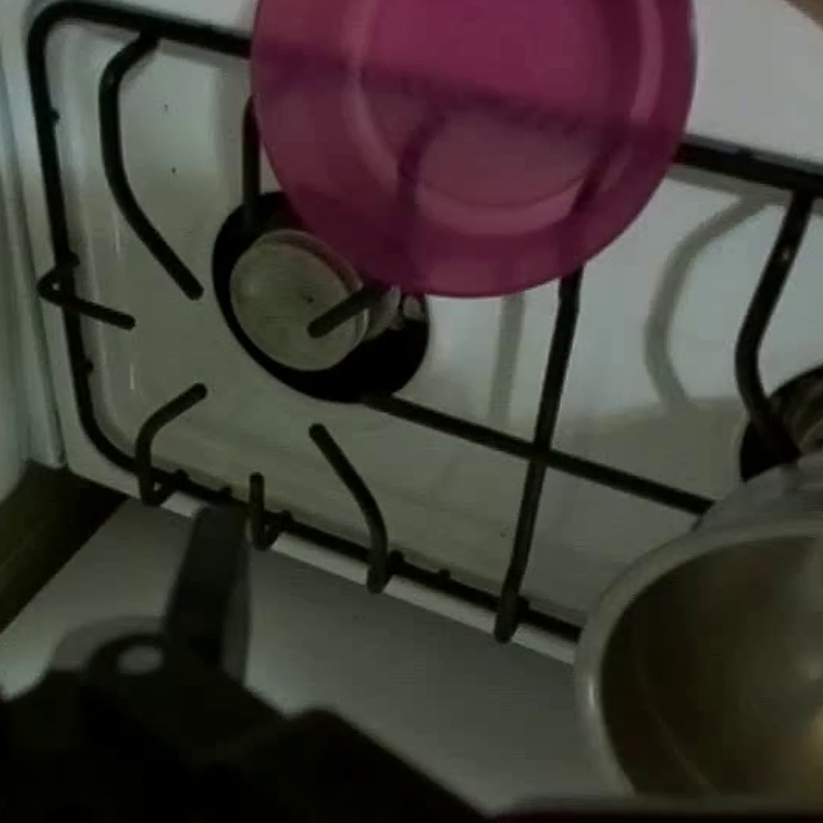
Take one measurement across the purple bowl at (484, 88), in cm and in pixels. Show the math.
Physical size ≈ 14.3 cm
Opposite edges: (250, 84), (694, 84)
Size in the image = 694 − 250 = 444 px
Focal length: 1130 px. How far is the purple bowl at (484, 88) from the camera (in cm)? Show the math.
Distance = focal length × physical size / size in the image = 1130 × 14.3 / 444 = 36.4 cm
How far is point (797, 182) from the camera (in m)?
0.33
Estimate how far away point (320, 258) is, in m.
0.42
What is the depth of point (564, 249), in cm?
36.6
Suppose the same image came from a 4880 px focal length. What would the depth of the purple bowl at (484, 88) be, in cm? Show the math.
Distance = focal length × physical size / size in the image = 4880 × 14.3 / 444 = 157.2 cm
